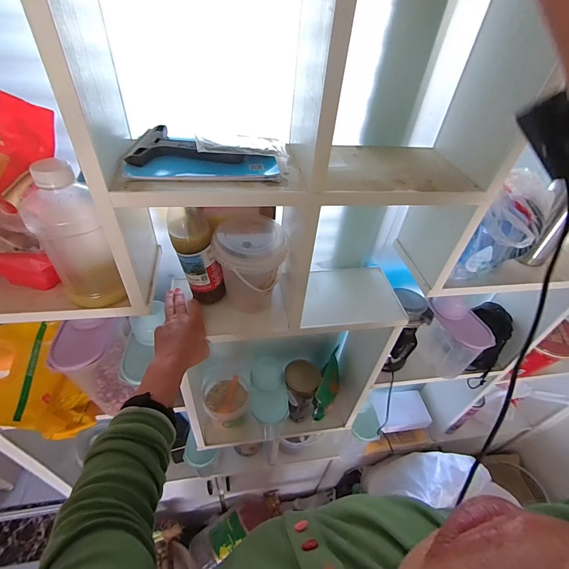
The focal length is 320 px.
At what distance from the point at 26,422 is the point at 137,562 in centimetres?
38.5

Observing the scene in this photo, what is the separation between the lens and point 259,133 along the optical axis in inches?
19.33

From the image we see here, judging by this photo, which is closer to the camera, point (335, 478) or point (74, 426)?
point (74, 426)

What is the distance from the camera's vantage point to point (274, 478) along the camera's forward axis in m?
1.140

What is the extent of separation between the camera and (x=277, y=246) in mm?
525

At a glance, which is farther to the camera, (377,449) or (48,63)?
(377,449)

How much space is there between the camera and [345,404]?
0.929m

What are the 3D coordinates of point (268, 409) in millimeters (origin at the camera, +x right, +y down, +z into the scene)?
(-40, 314, 814)

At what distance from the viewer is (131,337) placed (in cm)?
64.9

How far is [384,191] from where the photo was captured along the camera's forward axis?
16.47 inches

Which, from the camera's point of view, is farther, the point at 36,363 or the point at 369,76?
the point at 36,363

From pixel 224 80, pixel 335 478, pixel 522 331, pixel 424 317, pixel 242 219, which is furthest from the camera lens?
pixel 335 478

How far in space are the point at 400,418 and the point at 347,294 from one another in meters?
0.633

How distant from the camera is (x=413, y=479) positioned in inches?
39.00

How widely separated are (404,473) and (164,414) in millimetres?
921

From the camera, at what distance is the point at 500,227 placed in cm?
48.6

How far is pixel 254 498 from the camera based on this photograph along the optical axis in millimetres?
1261

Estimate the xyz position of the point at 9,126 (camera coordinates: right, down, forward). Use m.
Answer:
(-0.310, -0.178, 0.367)

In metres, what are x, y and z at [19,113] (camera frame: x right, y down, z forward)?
(-0.290, -0.188, 0.357)

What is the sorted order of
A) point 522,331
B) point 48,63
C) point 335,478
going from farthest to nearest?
point 335,478
point 522,331
point 48,63

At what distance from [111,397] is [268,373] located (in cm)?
35.9

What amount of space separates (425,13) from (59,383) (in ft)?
2.711

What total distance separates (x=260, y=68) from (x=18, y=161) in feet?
1.069
